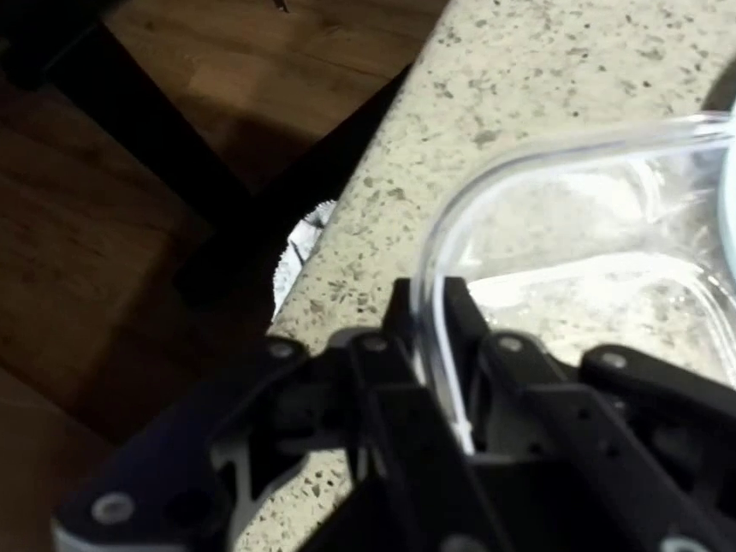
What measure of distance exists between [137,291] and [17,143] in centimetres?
51.9

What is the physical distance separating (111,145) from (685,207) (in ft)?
4.289

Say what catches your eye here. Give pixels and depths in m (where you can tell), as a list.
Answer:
- clear container (584,268)
- counter (516,52): 0.266 m

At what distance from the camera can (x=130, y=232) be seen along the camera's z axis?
1.238 m

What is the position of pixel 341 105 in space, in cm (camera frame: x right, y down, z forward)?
(-5.6, -34.4, 125.9)

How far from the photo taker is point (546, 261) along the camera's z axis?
0.224m

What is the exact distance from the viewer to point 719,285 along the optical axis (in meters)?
0.218

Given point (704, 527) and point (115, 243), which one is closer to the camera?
point (704, 527)

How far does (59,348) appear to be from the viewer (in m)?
1.181

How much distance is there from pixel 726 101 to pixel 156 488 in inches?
9.61

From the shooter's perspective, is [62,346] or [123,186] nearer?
[62,346]

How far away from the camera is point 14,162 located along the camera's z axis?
1.359m

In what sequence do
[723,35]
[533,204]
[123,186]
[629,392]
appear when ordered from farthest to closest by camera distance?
[123,186] > [723,35] > [533,204] > [629,392]

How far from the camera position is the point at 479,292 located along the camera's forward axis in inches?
8.93

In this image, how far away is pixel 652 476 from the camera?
8.9 cm

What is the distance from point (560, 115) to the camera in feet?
0.832

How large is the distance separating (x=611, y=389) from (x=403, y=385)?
0.043 meters

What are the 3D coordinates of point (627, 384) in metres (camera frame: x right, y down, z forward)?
(0.048, 0.020, 0.122)
